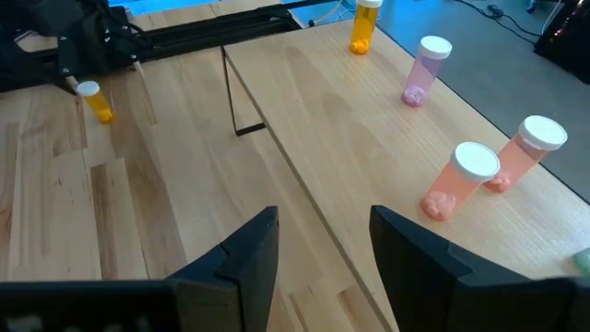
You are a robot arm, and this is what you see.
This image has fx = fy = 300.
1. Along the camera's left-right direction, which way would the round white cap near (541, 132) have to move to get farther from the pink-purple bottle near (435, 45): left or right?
right
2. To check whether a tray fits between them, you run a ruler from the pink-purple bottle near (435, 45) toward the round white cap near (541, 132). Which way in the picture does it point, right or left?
right
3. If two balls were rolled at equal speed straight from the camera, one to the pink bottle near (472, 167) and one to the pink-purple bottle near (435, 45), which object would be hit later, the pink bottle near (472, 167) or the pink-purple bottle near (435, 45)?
the pink-purple bottle
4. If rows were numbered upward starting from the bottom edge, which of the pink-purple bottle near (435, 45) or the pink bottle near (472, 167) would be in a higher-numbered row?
the pink-purple bottle
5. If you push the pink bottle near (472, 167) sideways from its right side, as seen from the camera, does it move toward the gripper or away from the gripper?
toward the gripper
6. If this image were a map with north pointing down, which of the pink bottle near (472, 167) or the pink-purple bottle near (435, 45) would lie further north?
the pink bottle
